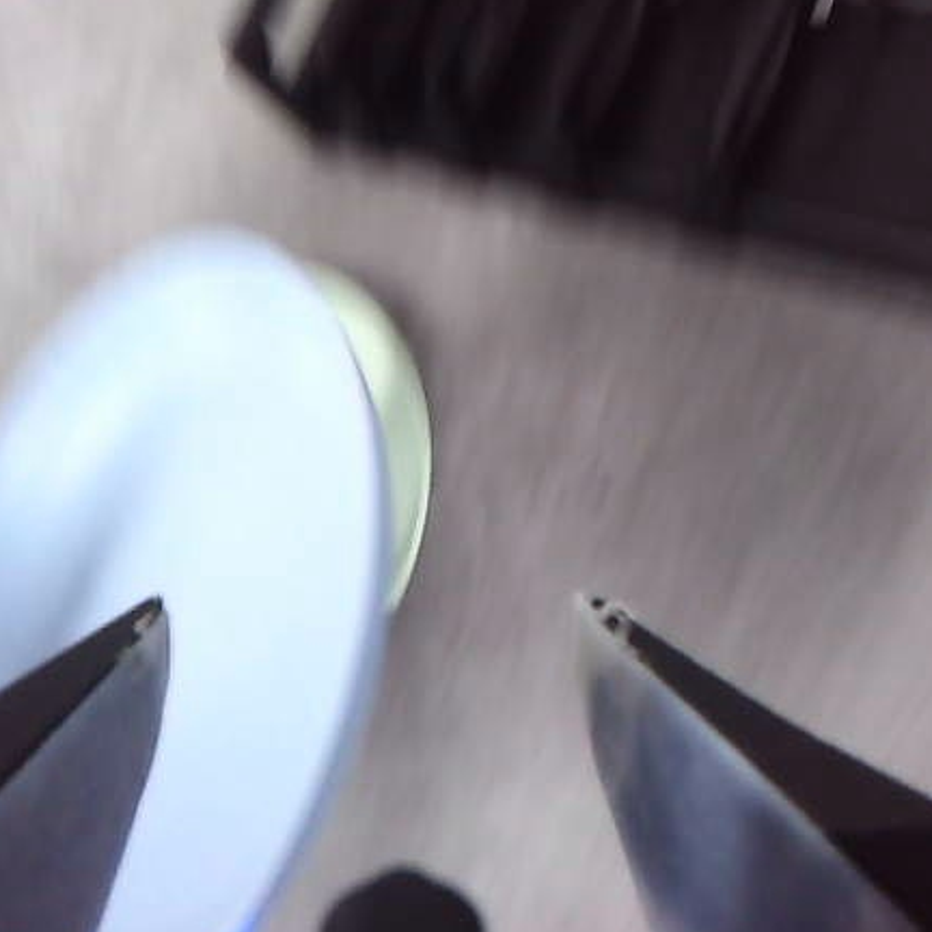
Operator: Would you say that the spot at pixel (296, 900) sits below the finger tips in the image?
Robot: yes
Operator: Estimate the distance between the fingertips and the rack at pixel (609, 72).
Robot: 12.8 in
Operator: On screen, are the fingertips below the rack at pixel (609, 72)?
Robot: yes
